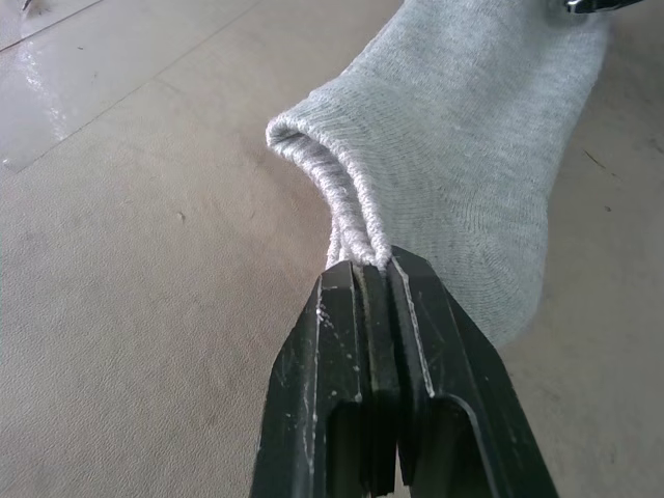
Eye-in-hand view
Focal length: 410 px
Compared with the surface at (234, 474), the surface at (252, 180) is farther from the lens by 3.3 cm.
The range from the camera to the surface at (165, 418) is 9.3 cm.
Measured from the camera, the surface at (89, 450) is 8.8 cm away.
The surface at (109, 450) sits 8.8 cm from the camera.
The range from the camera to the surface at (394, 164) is 11.0 cm.
